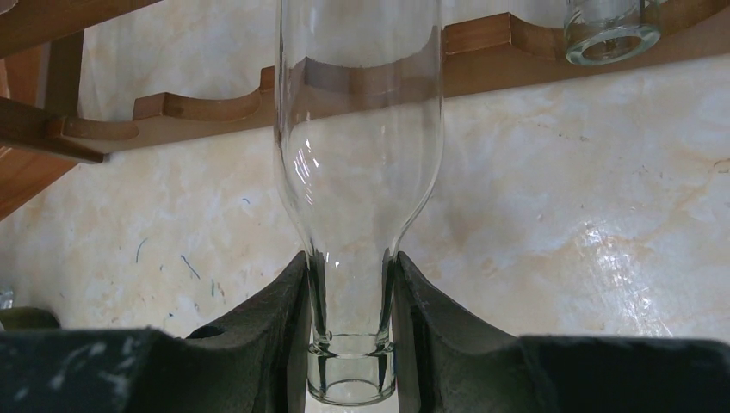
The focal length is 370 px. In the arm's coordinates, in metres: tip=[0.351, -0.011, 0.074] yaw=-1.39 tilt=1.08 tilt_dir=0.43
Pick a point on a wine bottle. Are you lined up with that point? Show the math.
Wine bottle: at (357, 129)
Going straight down, the gripper lands at: (402, 262)
Offset right in the image ≈ 0.015 m (as if seen from straight overhead; perspective puts the point's pixel left of the landing spot)
Offset up in the image ≈ 0.042 m
Image right, in the arm's axes = (cos(yaw), sin(yaw)) = (cos(-1.39), sin(-1.39)) = (0.180, -0.984)
Image up, in the arm's axes = (-sin(yaw), cos(yaw)) = (0.984, 0.180)
Move = offset right × image right + offset up × image up = 0.015 × (0.180, -0.984) + 0.042 × (0.984, 0.180) = (0.044, -0.007) m
Goal = tip + move = (0.351, -0.011) + (0.044, -0.007) = (0.395, -0.018) m
Distance to move = √(0.044² + (-0.007)²) = 0.045 m
Lined up (within 0.02 m)? 0.045 ≥ 0.02, so no
